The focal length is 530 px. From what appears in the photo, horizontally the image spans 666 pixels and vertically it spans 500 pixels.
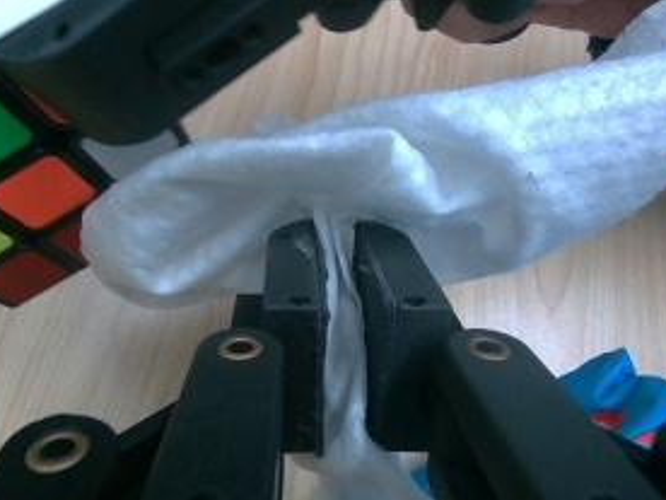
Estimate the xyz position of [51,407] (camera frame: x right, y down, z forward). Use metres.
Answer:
(-0.098, 0.055, 0.174)

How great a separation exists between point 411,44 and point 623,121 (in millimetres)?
195

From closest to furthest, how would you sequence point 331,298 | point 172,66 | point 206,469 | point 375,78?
point 206,469, point 172,66, point 331,298, point 375,78

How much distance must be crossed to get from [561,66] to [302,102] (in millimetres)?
127

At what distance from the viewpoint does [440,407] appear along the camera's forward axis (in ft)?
0.247

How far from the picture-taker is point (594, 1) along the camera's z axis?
0.158 metres

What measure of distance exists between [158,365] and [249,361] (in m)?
0.130

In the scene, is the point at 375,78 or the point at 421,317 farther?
the point at 375,78

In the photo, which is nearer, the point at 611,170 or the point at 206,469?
the point at 206,469

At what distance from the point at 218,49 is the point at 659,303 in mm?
198

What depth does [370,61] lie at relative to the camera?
0.258m

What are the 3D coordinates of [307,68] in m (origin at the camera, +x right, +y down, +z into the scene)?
(-0.013, -0.088, 0.253)

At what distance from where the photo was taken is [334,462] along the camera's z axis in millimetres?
85

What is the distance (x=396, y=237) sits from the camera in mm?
96

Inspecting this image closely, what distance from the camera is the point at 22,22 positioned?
6.8cm

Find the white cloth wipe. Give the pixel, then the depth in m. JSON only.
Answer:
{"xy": [450, 189], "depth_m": 0.094}

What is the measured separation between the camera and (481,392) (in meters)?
0.064

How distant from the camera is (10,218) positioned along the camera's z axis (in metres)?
0.092
